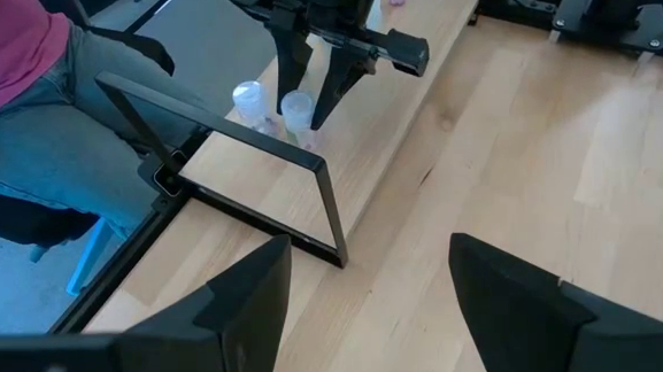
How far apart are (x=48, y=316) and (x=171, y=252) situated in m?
1.230

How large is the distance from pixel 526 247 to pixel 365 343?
0.596 feet

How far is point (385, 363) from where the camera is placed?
0.318m

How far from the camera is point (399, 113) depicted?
40.5 centimetres

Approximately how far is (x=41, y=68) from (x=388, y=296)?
709 millimetres

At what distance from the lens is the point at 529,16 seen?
1.631ft

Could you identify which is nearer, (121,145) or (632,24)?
(632,24)

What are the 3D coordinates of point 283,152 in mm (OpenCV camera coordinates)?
(-30, -21, 231)

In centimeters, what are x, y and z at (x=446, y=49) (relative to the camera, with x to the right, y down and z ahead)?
(14.1, -16.6, 44.3)

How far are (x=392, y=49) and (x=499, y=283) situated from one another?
251 millimetres

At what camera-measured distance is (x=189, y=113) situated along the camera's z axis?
263mm

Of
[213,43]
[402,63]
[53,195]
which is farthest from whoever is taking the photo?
[213,43]

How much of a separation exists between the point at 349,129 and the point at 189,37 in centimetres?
204.8

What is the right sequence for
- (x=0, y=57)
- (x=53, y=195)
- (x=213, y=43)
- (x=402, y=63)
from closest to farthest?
(x=402, y=63) < (x=0, y=57) < (x=53, y=195) < (x=213, y=43)

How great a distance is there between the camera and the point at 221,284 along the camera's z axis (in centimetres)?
7.2

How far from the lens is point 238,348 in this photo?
6.4 centimetres

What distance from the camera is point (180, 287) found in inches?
15.24

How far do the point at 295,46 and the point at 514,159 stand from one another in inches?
10.46

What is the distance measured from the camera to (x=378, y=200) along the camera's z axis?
0.403 metres

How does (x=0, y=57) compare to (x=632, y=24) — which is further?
(x=0, y=57)

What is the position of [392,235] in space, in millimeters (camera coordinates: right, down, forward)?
(64, 52, 379)

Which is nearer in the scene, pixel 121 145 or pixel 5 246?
pixel 121 145

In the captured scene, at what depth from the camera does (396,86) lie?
426 mm
